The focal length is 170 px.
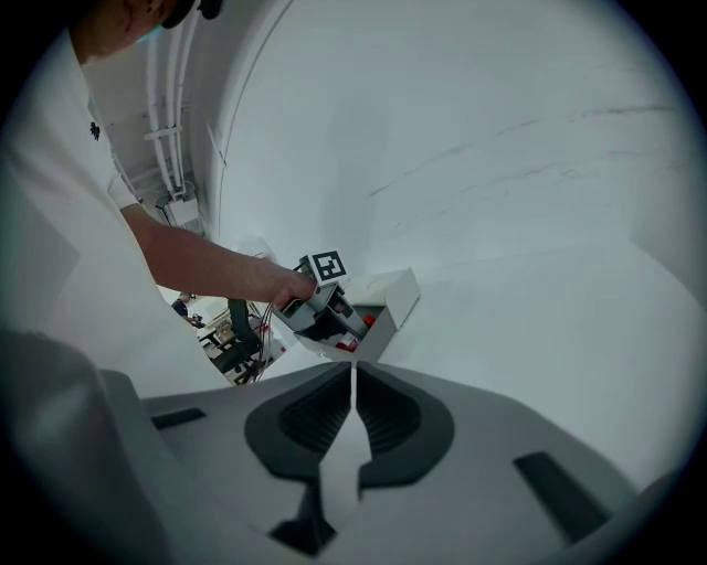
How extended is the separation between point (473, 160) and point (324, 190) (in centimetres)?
48.8

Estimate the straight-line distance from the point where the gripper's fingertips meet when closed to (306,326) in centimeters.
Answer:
18.6

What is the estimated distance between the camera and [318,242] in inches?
29.60

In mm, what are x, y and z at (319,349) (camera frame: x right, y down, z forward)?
(-63, 130, 295)

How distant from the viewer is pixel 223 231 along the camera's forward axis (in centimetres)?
190.2

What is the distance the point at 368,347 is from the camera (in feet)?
0.76

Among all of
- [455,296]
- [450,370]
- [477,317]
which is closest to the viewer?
[450,370]

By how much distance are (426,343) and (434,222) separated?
12.66 inches

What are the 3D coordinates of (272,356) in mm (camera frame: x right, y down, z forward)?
(-779, 743, 1423)

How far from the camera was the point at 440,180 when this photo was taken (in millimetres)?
347

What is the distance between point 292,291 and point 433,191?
1.321ft

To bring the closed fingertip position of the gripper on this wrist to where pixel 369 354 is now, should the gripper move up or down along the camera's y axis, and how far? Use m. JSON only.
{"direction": "down", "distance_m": 0.058}

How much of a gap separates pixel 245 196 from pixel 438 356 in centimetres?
140.2

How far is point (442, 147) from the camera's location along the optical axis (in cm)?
30.2

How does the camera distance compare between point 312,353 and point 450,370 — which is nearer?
point 450,370

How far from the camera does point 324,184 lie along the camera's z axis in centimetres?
56.6

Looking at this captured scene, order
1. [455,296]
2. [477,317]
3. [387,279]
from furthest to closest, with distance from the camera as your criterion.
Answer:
[387,279] → [455,296] → [477,317]

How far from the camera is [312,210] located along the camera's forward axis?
67.3 centimetres

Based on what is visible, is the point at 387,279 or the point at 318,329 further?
the point at 387,279

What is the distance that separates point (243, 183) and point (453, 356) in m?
1.41

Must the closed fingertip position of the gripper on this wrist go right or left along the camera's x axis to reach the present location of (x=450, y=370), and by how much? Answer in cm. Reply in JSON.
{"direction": "right", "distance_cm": 13.2}

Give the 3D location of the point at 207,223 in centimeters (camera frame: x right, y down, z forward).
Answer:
(-299.0, -114.1, 266.9)

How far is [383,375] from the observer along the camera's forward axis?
8.3 centimetres

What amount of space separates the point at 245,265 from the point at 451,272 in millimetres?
446

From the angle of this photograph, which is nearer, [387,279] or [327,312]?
[327,312]

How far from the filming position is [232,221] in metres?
1.46

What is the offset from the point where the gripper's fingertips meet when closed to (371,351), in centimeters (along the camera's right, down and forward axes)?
(3.3, 5.4, 13.0)
